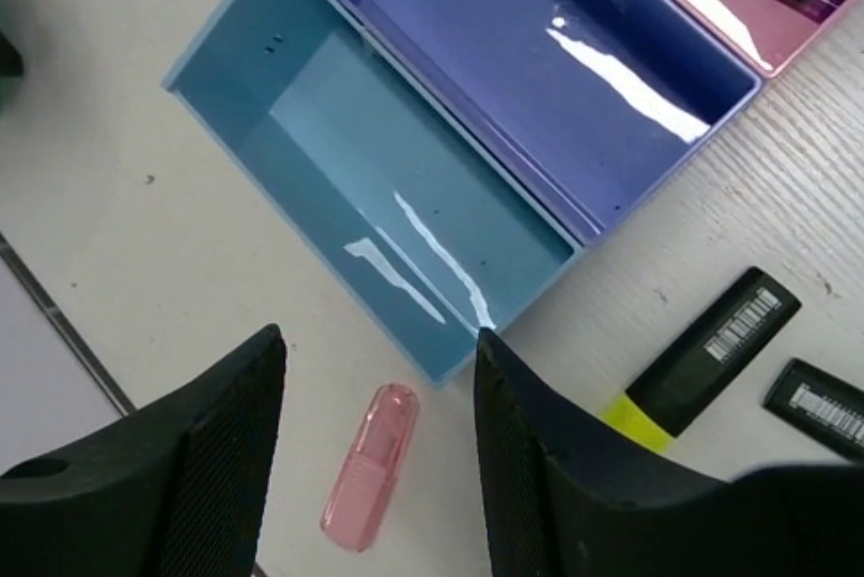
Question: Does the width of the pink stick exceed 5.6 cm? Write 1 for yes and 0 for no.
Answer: 0

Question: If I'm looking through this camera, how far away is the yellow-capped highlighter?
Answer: roughly 27.7 cm

